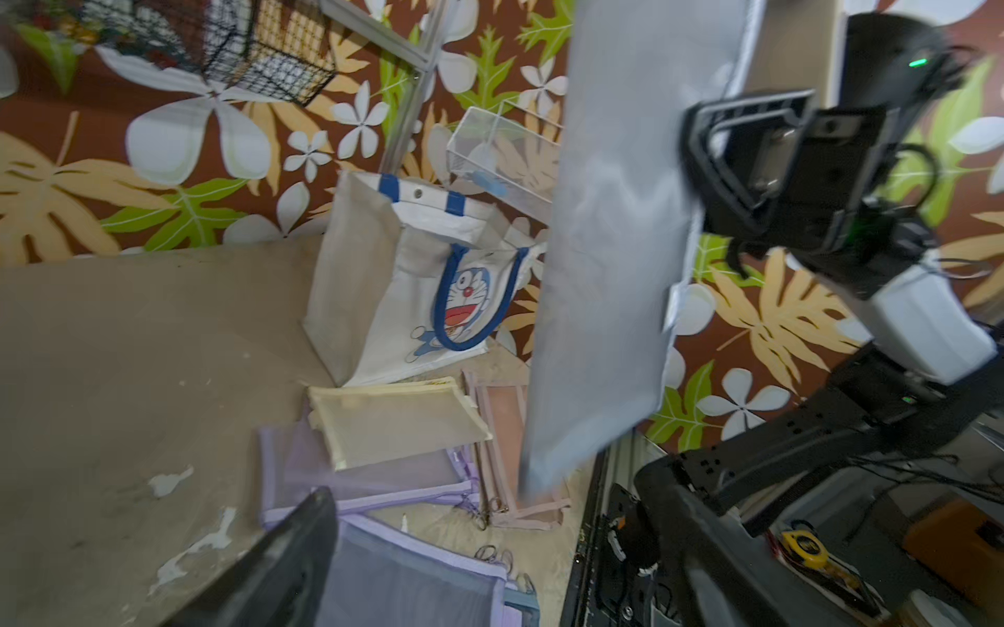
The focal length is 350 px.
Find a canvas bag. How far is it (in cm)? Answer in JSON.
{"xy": [420, 275], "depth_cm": 43.6}
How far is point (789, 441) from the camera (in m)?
0.398
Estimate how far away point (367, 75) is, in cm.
66.3
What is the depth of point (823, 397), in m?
0.409
